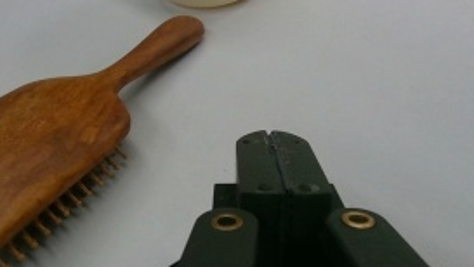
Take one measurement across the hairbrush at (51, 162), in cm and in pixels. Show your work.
True size ≈ 7.4 cm
Edges: (11, 92), (77, 205)
Size in the image = √((77 − 11)² + (205 − 92)²) = 131 px
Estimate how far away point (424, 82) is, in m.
0.247
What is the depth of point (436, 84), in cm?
24.6
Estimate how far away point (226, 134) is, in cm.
23.5
